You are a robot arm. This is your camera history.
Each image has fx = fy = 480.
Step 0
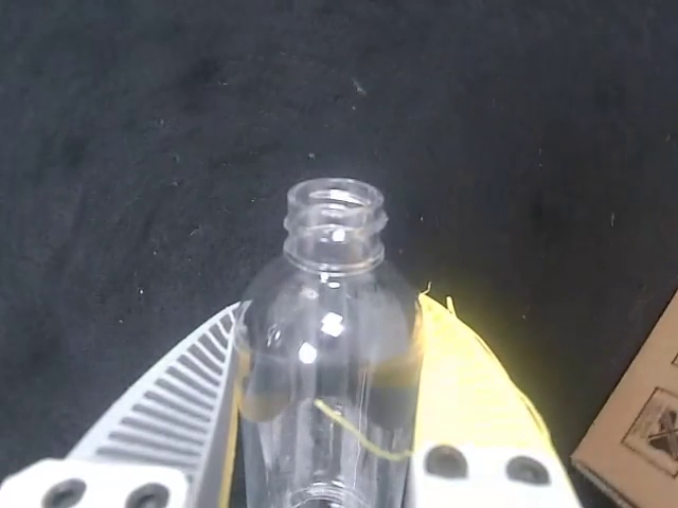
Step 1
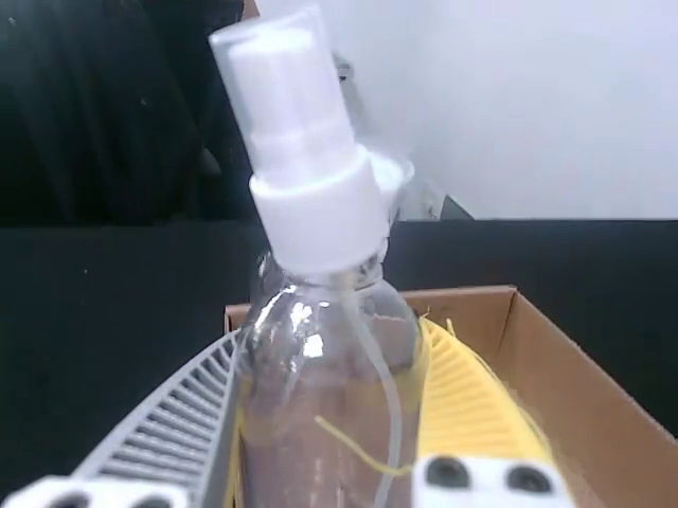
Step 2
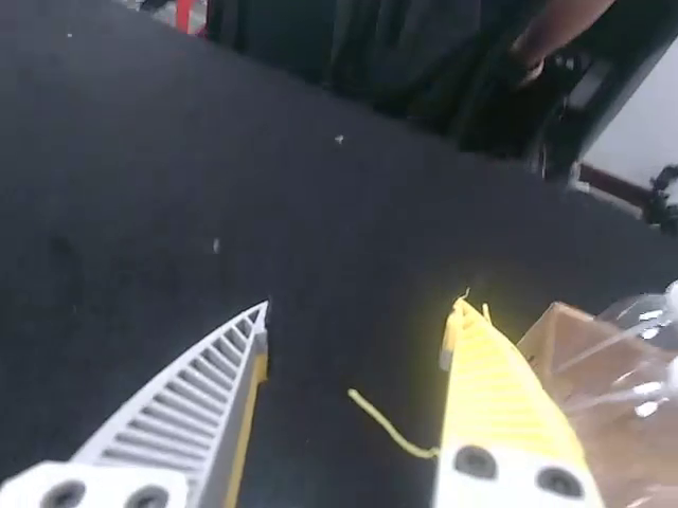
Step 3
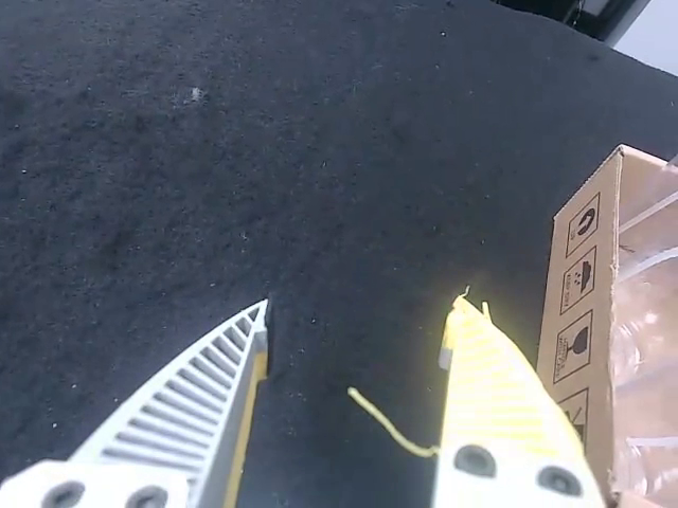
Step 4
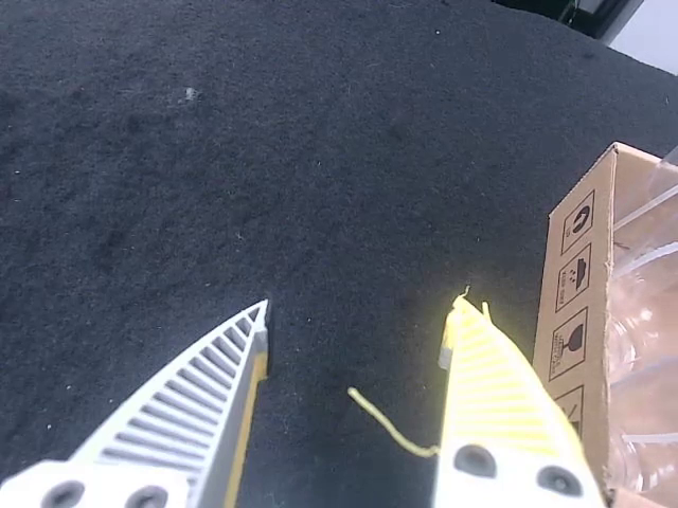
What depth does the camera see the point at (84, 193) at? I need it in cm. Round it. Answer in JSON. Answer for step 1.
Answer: {"answer_cm": 54}
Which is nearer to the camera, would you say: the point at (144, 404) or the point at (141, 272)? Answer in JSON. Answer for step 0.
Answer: {"answer": "point at (144, 404)"}
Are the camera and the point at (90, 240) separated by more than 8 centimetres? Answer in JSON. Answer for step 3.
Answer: {"answer": true}
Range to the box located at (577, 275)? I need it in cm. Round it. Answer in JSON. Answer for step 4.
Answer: {"answer_cm": 19}
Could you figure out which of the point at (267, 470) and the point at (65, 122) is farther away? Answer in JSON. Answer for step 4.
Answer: {"answer": "point at (65, 122)"}
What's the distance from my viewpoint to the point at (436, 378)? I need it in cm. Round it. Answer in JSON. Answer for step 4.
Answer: {"answer_cm": 19}
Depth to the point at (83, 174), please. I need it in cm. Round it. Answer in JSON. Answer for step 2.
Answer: {"answer_cm": 32}
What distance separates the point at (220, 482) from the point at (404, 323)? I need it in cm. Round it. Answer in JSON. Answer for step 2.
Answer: {"answer_cm": 22}
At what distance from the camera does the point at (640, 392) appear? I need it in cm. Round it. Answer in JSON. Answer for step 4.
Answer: {"answer_cm": 20}
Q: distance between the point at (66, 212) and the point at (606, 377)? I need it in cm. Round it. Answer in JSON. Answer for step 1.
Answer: {"answer_cm": 53}
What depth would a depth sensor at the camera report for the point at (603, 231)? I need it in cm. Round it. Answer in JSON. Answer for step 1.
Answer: {"answer_cm": 50}
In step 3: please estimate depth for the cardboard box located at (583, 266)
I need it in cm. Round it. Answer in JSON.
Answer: {"answer_cm": 20}
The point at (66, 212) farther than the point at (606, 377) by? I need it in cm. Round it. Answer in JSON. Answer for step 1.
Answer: {"answer_cm": 33}
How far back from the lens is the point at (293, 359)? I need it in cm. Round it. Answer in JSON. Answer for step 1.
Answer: {"answer_cm": 10}
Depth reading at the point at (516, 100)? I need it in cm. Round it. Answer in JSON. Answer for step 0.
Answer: {"answer_cm": 16}
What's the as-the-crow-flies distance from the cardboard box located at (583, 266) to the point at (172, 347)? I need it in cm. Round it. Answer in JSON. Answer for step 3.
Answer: {"answer_cm": 16}
